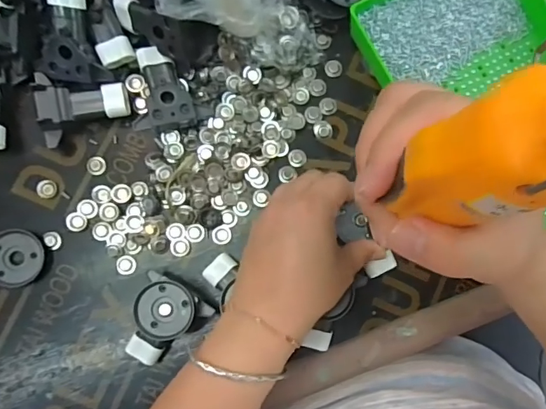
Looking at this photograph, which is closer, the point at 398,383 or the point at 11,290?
the point at 398,383

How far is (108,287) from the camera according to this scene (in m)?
0.385

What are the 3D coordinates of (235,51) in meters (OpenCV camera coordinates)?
(-0.026, -0.122, 0.395)

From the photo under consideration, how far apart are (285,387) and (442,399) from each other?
0.121 metres

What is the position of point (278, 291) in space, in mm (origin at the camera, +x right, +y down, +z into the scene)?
(5, 53, 273)

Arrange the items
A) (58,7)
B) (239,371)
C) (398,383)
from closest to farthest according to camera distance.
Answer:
(239,371)
(398,383)
(58,7)

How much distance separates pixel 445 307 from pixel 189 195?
22.4cm

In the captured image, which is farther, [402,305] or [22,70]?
[22,70]

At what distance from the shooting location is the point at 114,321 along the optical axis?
379 millimetres

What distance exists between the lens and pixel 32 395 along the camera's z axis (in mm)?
376

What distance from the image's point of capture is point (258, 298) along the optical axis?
277 millimetres

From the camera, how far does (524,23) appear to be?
0.367m

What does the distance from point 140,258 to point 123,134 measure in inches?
4.01

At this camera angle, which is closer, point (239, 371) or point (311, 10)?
point (239, 371)

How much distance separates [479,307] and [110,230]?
302mm

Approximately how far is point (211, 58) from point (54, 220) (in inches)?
7.05

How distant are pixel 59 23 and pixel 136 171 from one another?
11.4 centimetres

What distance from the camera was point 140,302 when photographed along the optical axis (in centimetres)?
35.4

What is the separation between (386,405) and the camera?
0.315 meters

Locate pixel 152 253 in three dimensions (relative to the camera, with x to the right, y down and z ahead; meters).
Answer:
(-0.092, 0.040, 0.385)

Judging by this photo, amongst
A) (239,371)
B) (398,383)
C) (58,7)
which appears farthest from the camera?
(58,7)

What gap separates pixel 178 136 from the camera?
0.394 meters

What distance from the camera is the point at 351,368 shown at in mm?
344
